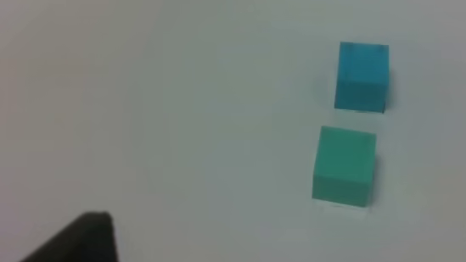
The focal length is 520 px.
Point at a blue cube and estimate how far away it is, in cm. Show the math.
Pixel: (362, 75)
Endpoints: (360, 111), (366, 44)
Size in pixels = √((366 − 360)² + (111 − 44)²) = 67 px
Real size ≈ 5.5 cm
Depth = focal length × real size / size in pixels = 520 × 5.5 / 67 = 42.7 cm
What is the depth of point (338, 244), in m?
0.363
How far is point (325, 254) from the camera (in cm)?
35.8
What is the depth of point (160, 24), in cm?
50.1
